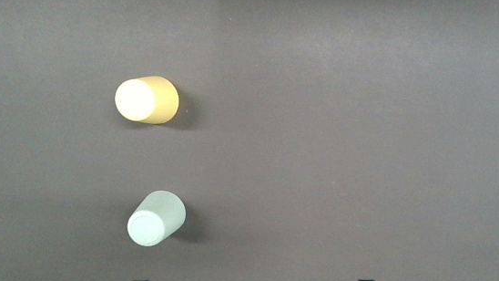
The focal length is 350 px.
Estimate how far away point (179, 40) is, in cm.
55.1
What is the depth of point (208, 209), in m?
0.604
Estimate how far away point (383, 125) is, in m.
0.570
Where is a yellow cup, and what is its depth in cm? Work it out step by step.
Location: (145, 98)
Edges: (147, 77), (147, 122)
Span in the image = 122 - 77 = 45 px
Physical span: about 6.6 cm
Distance from the camera = focal length * physical span / span in the image = 350 * 6.6 / 45 = 51.3 cm
